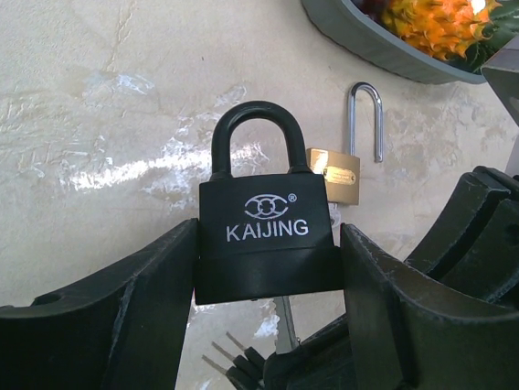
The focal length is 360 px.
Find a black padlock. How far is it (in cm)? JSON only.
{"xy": [266, 245], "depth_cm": 13.3}
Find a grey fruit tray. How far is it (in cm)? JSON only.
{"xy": [331, 10], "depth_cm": 30.1}
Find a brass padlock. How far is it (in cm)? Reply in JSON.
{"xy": [339, 167], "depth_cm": 32.0}
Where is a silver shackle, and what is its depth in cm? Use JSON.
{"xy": [361, 85], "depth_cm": 35.9}
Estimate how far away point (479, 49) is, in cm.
37.1
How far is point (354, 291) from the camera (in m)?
0.120
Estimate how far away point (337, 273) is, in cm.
13.5
